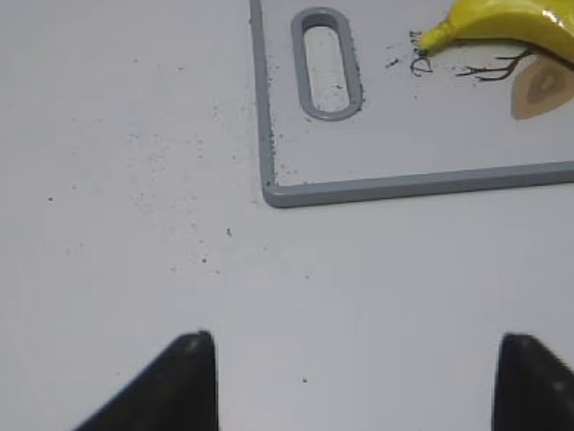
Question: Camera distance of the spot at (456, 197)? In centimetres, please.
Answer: Seen from the camera, the spot at (456, 197) lies at a depth of 41.4 cm.

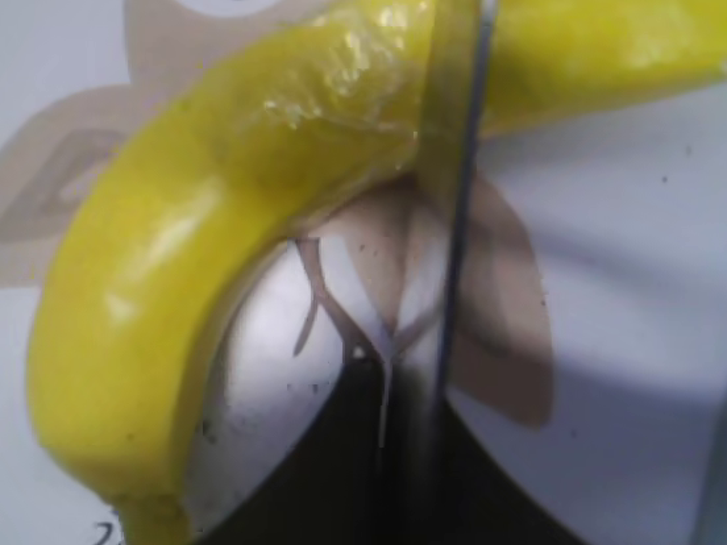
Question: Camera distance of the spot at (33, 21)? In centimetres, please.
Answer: Seen from the camera, the spot at (33, 21) lies at a depth of 14.2 cm.

